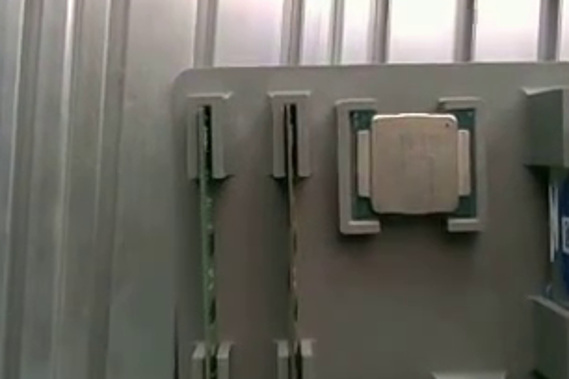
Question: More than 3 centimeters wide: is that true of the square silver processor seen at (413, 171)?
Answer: yep

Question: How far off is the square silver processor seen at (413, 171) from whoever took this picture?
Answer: Around 31.6 centimeters.

